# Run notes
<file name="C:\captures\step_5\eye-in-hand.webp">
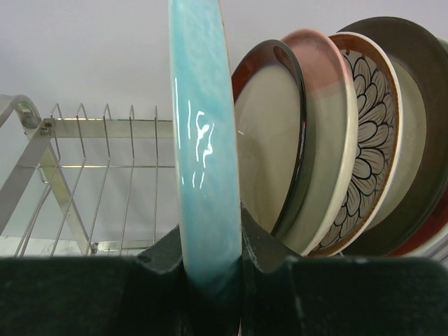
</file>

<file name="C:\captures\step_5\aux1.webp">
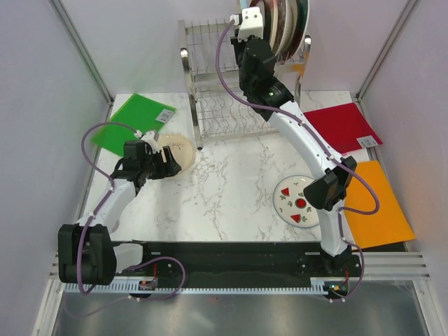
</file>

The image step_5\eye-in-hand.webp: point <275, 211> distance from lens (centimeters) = 19.5
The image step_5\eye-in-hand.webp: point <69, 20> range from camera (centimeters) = 30.7
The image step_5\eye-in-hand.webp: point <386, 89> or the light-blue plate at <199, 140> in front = light-blue plate at <199, 140>
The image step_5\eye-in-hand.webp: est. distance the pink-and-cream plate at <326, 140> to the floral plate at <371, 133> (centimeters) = 6.1
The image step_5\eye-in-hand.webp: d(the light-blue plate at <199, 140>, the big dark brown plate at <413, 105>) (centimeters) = 18.5
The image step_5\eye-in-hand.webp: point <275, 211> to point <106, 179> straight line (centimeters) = 38.5
